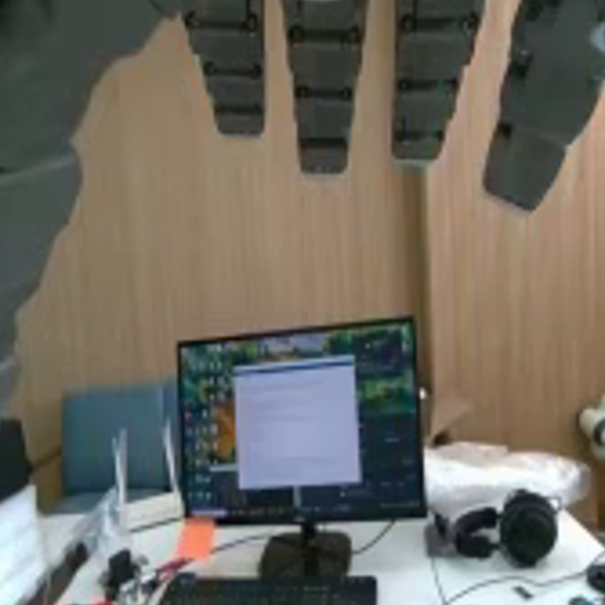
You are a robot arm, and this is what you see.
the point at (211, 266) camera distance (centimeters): 287.1
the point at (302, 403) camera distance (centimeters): 108.6
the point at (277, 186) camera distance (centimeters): 283.7
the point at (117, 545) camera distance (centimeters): 117.6
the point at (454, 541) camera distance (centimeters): 105.4
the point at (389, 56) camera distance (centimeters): 280.7
